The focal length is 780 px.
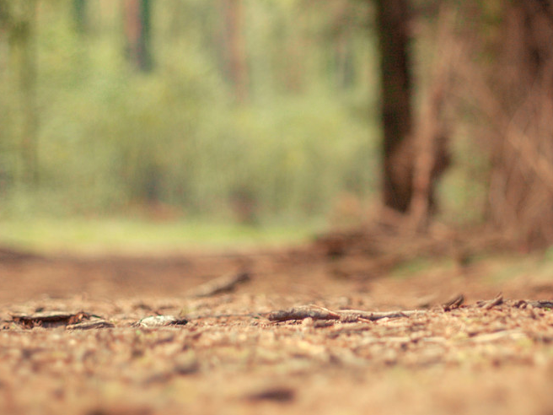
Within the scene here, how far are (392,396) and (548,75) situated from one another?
6.49 metres

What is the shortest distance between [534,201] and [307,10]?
7676 millimetres

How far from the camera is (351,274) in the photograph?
26.3ft

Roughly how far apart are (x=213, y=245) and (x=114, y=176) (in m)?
12.5

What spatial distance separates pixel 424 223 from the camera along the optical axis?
9929mm

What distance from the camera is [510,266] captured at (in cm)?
711

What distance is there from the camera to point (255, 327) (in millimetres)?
3052

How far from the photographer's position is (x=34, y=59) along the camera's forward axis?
25.1m

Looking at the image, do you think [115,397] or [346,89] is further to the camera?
[346,89]

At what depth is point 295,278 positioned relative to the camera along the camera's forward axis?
746cm

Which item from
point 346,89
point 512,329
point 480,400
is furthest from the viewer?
point 346,89

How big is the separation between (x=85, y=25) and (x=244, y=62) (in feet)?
29.2

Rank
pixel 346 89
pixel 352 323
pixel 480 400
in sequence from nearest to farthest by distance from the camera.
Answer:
1. pixel 480 400
2. pixel 352 323
3. pixel 346 89

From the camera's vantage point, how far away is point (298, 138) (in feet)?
90.4

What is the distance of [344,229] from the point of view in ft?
38.7

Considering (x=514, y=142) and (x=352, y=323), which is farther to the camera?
(x=514, y=142)

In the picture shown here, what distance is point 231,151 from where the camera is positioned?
85.9 feet

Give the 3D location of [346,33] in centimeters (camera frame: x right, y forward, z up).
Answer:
(125, 1402, 316)

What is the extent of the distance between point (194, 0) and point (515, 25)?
98.0 feet

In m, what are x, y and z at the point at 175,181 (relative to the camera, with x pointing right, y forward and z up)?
(-3.23, 26.45, 0.88)

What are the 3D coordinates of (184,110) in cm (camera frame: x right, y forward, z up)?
(-282, 2482, 302)

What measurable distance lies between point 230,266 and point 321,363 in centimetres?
746

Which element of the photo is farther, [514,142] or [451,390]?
[514,142]
